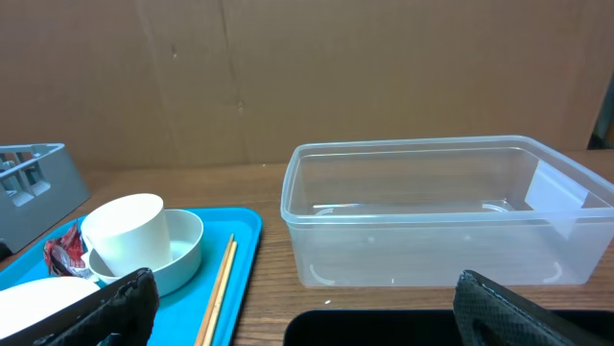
The white cup lies ahead of the gripper tips, along the gripper axis, by 0.175 m.
The wooden chopstick at (224, 259) sits 0.306 m from the gripper's fingertips.
The horizontal offset in the image from the tool tip to the white cup is 0.174 m left.
